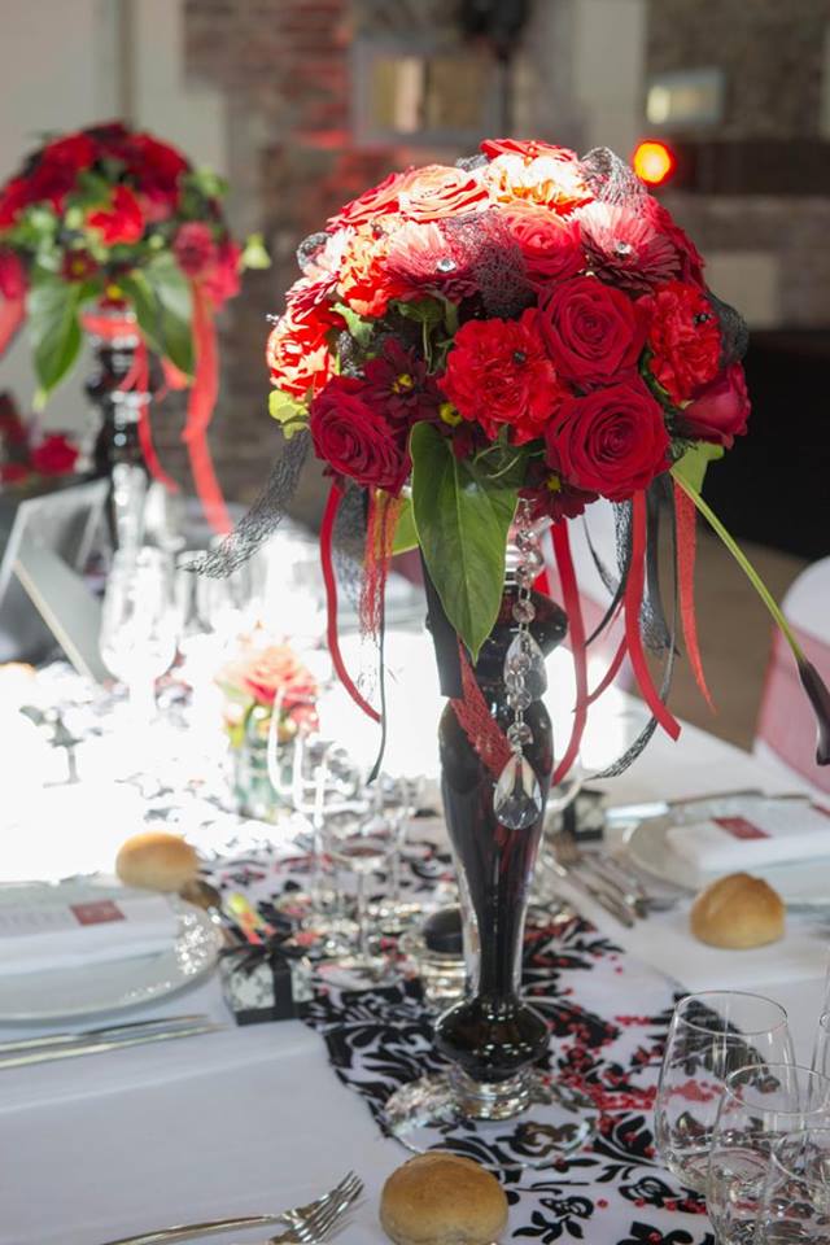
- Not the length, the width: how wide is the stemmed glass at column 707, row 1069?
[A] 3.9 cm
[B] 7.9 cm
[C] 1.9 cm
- B
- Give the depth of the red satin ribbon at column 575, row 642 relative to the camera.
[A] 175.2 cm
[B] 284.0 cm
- A
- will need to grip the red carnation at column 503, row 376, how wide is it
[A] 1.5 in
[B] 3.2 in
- B
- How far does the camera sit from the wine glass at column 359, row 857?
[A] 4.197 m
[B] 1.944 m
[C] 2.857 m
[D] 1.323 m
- B
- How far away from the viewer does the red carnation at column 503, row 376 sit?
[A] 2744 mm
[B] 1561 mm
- B
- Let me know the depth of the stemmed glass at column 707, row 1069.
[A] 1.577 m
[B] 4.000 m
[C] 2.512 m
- A
